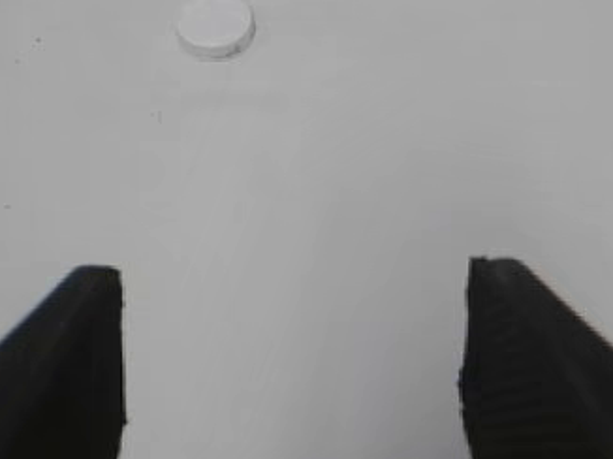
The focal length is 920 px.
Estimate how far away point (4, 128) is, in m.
0.441
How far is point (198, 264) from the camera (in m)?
0.394
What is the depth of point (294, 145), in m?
0.434
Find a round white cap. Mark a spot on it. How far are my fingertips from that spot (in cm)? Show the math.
Where the fingertips would meet: at (296, 330), depth ≈ 12.1 cm
Round white cap: at (215, 29), depth ≈ 47.6 cm
Forward = object depth − fingertip depth = 47.6 − 12.1 = 35.5 cm
Right of the fingertips ≈ -4.5 cm
Down from the fingertips ≈ -8.1 cm
Total distance = √(forward² + right² + down²) = √(35.5² + (-4.5)² + (-8.1)²) = 36.7 cm
